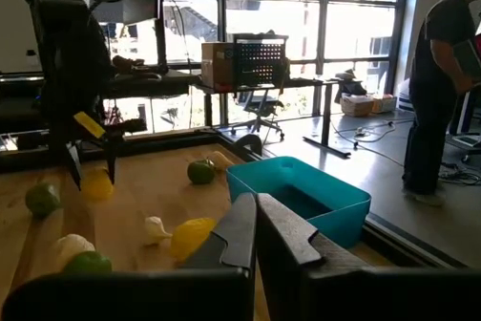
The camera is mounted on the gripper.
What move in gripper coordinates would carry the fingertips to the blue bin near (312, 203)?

right: 116 mm, down: 186 mm and forward: 326 mm

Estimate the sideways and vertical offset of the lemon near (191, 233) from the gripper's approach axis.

left: 56 mm and down: 156 mm

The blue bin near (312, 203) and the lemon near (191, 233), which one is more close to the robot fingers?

the lemon

